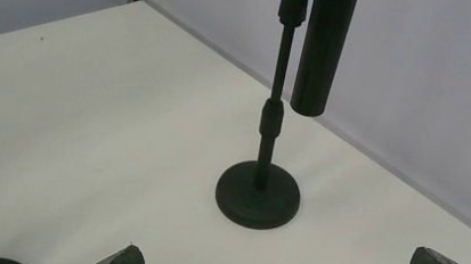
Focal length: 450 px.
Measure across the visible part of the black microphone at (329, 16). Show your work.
Real span ≈ 3.2 cm
Edges: (312, 12), (350, 21)
Span in the image = sqrt((350 - 312)^2 + (21 - 12)^2) = 39 px
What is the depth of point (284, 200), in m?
0.57
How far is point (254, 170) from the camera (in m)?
0.59
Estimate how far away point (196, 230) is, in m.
0.53
